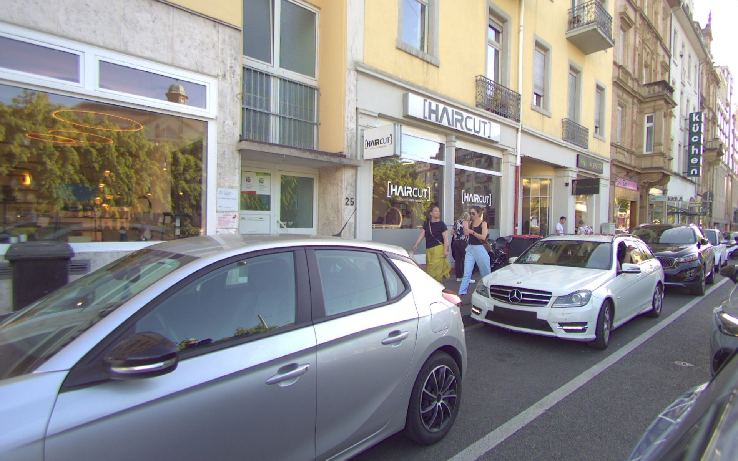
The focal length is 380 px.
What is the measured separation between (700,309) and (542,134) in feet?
24.9

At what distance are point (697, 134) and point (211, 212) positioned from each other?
120 feet

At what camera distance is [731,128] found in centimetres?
4761

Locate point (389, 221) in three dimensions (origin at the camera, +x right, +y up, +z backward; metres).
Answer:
(0.95, 0.18, -14.27)

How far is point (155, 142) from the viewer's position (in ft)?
30.7

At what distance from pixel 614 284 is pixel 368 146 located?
16.0 ft

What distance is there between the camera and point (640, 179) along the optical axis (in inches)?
826

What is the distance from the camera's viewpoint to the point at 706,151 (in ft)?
115

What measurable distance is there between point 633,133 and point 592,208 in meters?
5.75

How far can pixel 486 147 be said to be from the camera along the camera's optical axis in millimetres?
11415

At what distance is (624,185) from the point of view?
1909 centimetres

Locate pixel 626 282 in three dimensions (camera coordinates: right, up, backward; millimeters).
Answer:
(3700, -760, -5372)

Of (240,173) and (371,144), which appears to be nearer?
(240,173)

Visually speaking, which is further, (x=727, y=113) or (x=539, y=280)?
(x=727, y=113)

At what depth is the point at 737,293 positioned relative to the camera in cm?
364

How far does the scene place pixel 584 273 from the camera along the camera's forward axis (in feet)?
17.0

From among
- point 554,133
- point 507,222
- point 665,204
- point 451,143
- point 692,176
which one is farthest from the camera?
point 692,176

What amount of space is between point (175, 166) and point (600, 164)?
16.9 meters

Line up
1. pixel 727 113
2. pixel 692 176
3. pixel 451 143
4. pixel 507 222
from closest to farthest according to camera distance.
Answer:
pixel 451 143, pixel 507 222, pixel 692 176, pixel 727 113

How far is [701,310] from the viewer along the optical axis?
6.99 metres

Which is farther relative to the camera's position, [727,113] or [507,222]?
[727,113]

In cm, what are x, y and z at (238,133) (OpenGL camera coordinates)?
(-205, 144, -622)

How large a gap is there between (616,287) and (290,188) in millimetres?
6906
